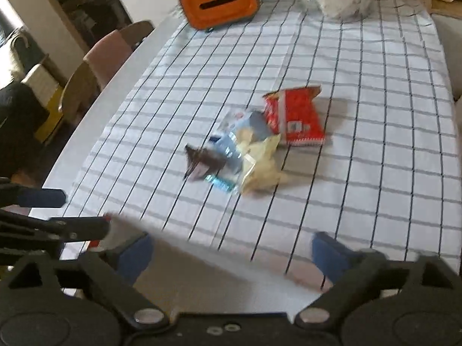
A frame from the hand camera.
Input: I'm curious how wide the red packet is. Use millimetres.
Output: 80
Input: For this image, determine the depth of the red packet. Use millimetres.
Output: 407
